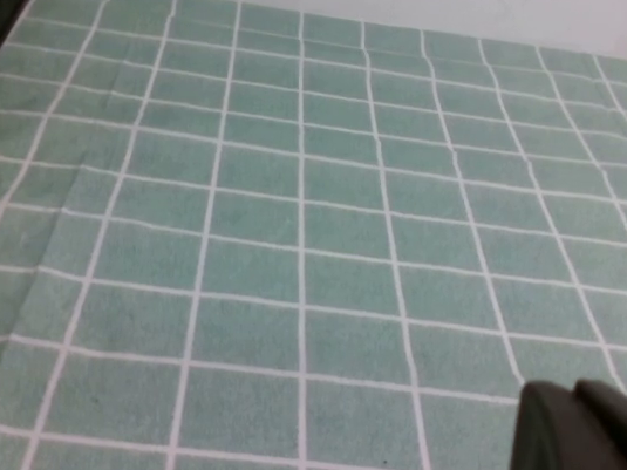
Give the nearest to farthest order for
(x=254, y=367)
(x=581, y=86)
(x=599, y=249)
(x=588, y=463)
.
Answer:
(x=588, y=463), (x=254, y=367), (x=599, y=249), (x=581, y=86)

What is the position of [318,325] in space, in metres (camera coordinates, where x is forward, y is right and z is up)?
(0.321, 0.002, -0.041)

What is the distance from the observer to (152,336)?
0.971ft

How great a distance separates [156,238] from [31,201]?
65mm

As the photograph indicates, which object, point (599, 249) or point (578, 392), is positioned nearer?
point (578, 392)

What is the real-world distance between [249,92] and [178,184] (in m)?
0.116

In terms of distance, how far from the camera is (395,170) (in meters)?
0.429

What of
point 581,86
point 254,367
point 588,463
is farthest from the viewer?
point 581,86

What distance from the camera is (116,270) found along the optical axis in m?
0.320

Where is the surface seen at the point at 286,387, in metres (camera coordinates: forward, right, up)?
(0.292, -0.011, -0.063)

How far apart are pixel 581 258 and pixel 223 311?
0.207 metres

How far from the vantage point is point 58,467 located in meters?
0.244

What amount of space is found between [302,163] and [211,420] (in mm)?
185

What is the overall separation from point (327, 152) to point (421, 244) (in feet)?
0.291

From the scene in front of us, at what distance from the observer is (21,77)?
1.387 feet

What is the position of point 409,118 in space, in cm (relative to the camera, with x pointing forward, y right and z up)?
(47.9, 6.4, 7.8)

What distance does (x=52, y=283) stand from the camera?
30.6 cm

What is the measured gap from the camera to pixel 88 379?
273mm

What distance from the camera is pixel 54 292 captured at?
30.2 cm

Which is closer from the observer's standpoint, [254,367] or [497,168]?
[254,367]

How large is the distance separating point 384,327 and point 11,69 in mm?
279

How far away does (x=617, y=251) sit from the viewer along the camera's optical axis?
0.412m

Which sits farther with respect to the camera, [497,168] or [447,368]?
[497,168]
